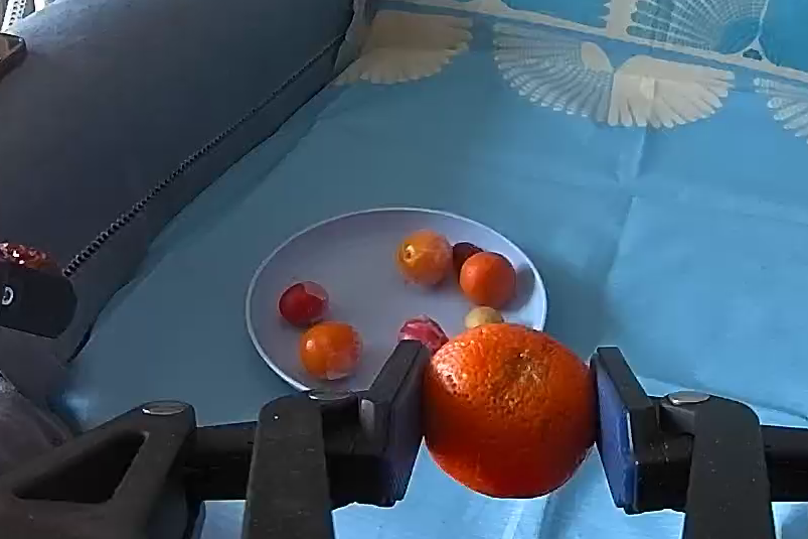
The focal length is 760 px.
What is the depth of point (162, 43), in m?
0.554
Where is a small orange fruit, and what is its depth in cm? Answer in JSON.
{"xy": [508, 403], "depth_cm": 11.9}
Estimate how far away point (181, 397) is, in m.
0.418
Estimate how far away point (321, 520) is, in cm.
6.8
